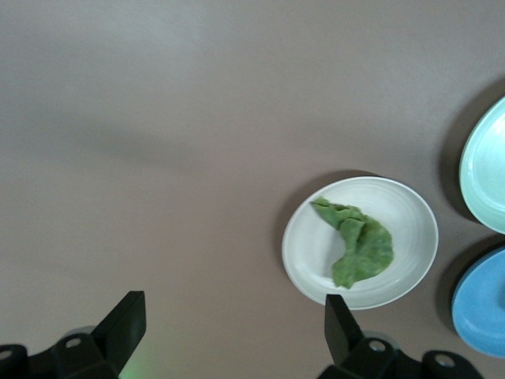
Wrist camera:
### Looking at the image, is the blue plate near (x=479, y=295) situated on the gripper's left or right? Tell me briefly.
Going by the photo, right.

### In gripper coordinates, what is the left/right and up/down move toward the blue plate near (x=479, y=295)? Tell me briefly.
Move the gripper 33.2 cm right and 10.9 cm down.

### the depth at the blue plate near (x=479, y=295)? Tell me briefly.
I'd say 43.5 cm.

